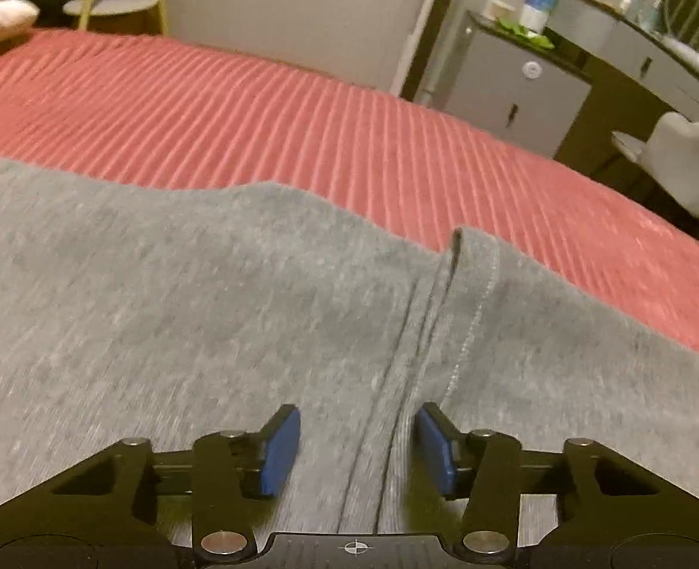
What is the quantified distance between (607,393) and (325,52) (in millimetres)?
1635

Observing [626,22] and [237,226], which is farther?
[626,22]

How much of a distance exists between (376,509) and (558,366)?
10.2cm

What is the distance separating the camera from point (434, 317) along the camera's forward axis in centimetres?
18.0

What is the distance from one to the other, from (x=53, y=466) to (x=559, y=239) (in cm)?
34.4

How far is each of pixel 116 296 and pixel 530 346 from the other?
0.552 feet

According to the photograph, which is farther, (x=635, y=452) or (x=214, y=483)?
(x=635, y=452)

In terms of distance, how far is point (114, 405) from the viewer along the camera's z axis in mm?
131

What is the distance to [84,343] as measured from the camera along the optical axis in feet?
0.46

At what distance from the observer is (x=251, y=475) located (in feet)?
0.30

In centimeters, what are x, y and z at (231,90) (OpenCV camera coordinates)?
(-10.1, -16.7, 35.1)

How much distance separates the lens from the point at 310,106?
0.36 meters

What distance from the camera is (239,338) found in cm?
16.1

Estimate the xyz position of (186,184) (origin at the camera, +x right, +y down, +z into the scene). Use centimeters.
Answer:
(-9.5, -5.9, 24.6)

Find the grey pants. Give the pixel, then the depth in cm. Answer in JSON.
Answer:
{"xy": [127, 294], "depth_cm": 15.8}

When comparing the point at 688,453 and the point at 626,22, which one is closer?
the point at 688,453

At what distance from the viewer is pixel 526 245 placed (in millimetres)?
299

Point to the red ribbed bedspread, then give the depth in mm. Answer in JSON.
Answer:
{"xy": [258, 110], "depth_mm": 333}

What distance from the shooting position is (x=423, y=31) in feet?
3.98
